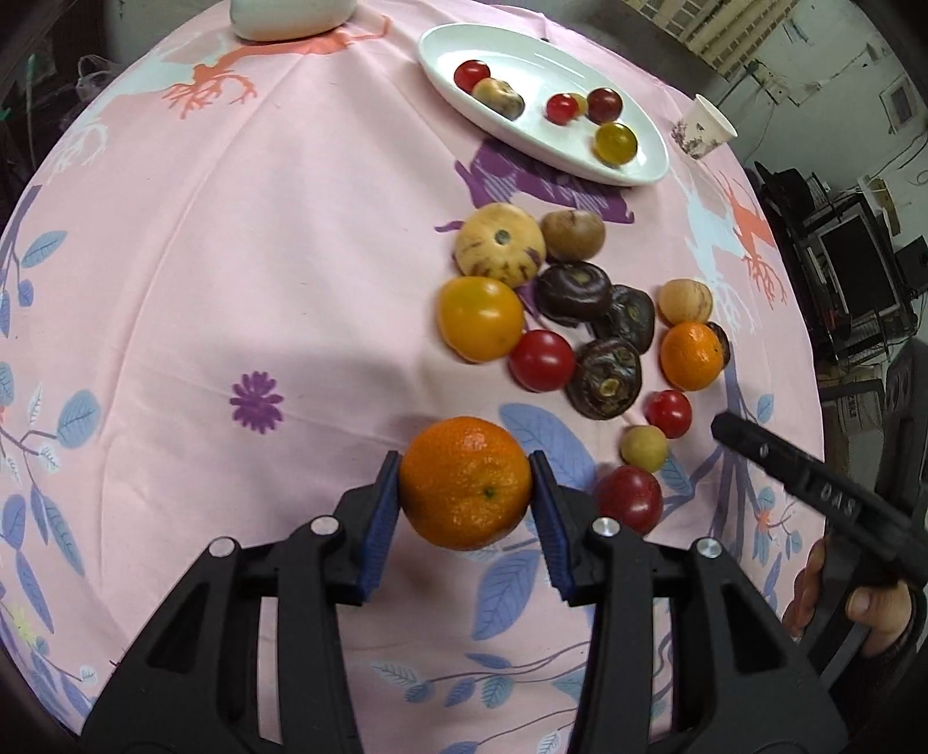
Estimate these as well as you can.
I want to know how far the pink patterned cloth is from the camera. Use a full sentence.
Looking through the camera, the pink patterned cloth is about 147 mm away.
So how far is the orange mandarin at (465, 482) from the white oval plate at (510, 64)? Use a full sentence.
The distance from the orange mandarin to the white oval plate is 396 mm.
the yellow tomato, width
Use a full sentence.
To grasp the yellow tomato, the gripper must open about 41 mm.
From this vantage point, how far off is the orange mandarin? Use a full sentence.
The z-distance from the camera to the orange mandarin is 98 mm.
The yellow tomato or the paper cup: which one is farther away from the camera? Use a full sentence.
Between the yellow tomato and the paper cup, the object deeper in the scene is the paper cup.
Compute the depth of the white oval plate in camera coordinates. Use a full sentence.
Along the camera's viewing axis, the white oval plate is 271 mm out.
